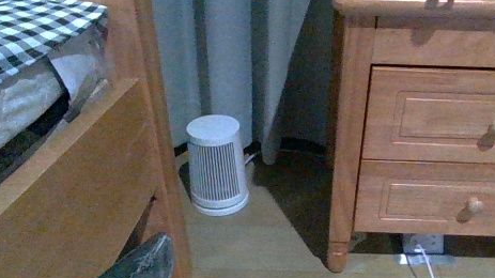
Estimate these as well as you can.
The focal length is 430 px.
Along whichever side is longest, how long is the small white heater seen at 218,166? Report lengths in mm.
223

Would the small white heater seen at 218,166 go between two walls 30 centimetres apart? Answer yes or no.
yes

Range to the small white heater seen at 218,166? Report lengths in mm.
887

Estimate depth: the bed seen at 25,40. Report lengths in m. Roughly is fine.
0.37

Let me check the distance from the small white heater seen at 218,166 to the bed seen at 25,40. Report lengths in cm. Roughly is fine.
54

